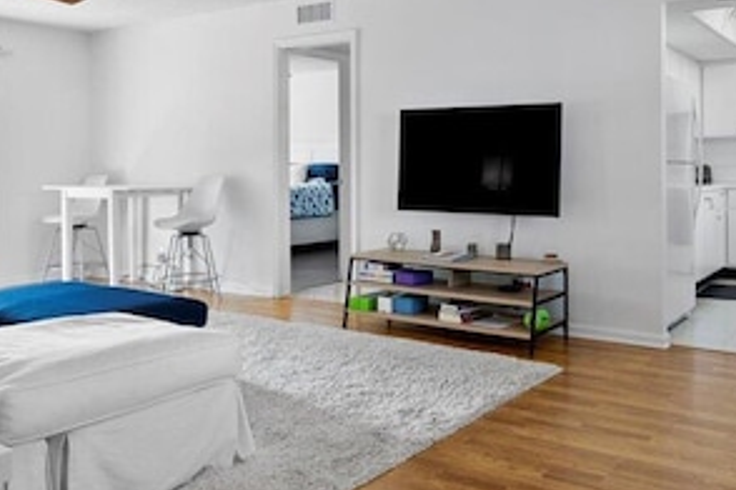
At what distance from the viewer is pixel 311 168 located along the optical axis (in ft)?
31.5

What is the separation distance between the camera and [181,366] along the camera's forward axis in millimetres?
2584

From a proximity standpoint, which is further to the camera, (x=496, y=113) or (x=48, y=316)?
(x=496, y=113)

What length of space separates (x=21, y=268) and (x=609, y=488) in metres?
6.33

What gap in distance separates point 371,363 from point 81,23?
4.91m

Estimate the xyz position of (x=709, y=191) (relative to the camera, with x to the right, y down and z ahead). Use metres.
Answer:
(3.16, -0.50, 6.59)

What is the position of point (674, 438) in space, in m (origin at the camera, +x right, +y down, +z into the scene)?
(1.23, 0.77, 2.95)

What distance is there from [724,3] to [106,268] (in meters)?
5.92

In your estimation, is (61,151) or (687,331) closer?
(687,331)

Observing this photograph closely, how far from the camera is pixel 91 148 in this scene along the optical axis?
777 centimetres

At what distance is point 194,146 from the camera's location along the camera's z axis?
688 cm

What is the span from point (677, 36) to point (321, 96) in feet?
17.3

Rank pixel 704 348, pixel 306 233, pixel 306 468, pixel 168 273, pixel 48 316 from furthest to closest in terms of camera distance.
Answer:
pixel 306 233, pixel 168 273, pixel 704 348, pixel 48 316, pixel 306 468

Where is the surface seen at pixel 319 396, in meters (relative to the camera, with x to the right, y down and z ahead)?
(-0.21, 0.70, 3.60)

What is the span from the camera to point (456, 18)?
508cm

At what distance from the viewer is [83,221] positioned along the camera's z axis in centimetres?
710

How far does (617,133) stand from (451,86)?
4.07ft

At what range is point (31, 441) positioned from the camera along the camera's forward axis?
221 centimetres

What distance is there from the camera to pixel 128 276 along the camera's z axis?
720 centimetres

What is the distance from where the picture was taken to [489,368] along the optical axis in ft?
13.1

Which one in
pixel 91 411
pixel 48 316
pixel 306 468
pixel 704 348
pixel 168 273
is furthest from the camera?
pixel 168 273

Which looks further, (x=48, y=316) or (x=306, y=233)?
(x=306, y=233)

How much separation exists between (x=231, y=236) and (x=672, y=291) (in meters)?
3.74
